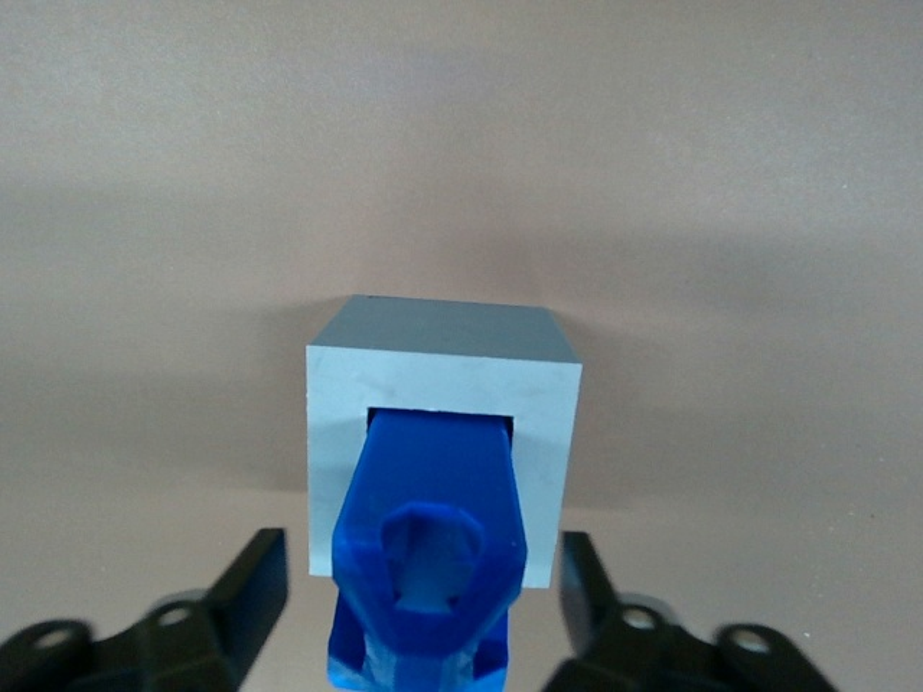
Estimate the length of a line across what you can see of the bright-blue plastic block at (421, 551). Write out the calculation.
Physical size ~ 4.5 cm
Edges: (333, 548), (526, 556)
Size in pixels = sqrt((526 - 333)**2 + (556 - 548)**2) = 193 px
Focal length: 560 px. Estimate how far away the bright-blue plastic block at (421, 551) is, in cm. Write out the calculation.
Depth = focal length * physical size / size in pixels = 560 * 4.5 / 193 = 13.1 cm
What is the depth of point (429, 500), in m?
0.140
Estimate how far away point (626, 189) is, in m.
0.241
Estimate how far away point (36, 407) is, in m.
0.267
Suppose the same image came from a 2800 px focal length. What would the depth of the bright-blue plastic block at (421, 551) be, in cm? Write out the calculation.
Depth = focal length * physical size / size in pixels = 2800 * 4.5 / 193 = 65.3 cm
